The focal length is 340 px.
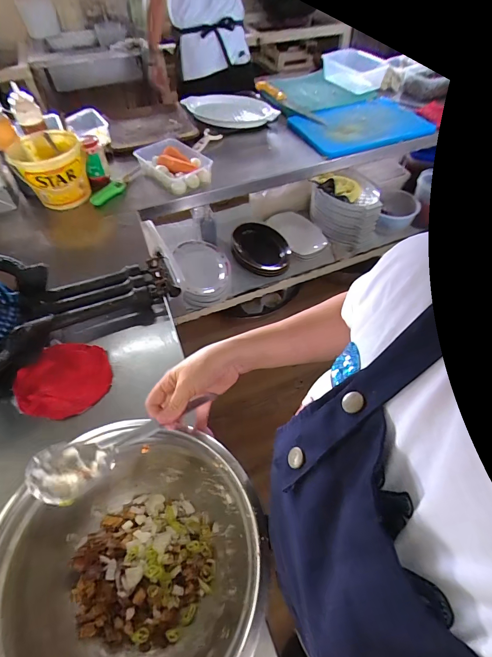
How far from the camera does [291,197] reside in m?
1.692

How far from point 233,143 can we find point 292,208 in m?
0.598

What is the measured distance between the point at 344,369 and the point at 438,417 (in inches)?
3.44

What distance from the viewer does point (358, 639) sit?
18.9cm

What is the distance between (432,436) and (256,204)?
1.605 m

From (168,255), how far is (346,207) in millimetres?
773

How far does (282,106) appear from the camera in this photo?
4.177ft

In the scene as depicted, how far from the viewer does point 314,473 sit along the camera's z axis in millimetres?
248

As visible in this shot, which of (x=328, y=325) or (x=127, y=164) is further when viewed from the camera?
(x=127, y=164)

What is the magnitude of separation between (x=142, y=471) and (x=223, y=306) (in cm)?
101.2

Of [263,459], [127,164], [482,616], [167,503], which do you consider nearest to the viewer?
[482,616]

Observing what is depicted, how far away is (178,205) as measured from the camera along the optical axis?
39.45 inches

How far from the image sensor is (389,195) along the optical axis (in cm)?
168.8

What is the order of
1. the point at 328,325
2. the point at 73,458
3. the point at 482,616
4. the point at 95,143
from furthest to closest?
1. the point at 95,143
2. the point at 328,325
3. the point at 73,458
4. the point at 482,616

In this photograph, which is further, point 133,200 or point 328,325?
point 133,200

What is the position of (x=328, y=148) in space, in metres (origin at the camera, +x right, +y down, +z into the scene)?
(0.278, -0.601, 1.155)

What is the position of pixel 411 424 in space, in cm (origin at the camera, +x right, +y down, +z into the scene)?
(9.8, 5.7, 20.4)

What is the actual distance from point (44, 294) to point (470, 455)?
2.403ft

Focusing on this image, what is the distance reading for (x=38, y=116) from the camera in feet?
3.141

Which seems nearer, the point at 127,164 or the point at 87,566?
the point at 87,566

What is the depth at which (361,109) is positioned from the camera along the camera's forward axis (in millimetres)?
1305

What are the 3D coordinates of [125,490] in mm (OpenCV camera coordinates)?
(-171, 229, 487)

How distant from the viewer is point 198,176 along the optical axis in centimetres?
102.0
